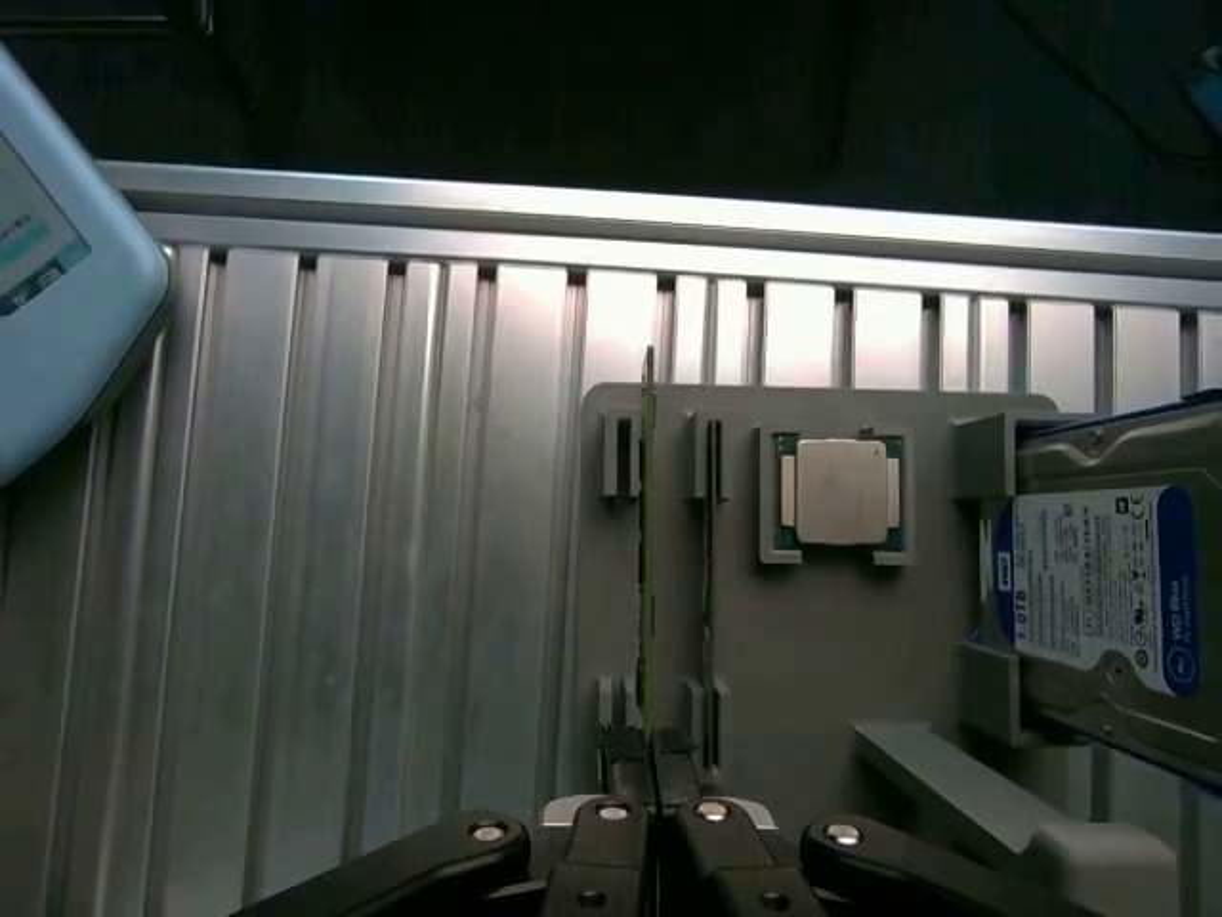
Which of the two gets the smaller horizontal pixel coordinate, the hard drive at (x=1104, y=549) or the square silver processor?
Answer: the square silver processor
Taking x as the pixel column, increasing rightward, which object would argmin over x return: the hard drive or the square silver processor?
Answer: the square silver processor
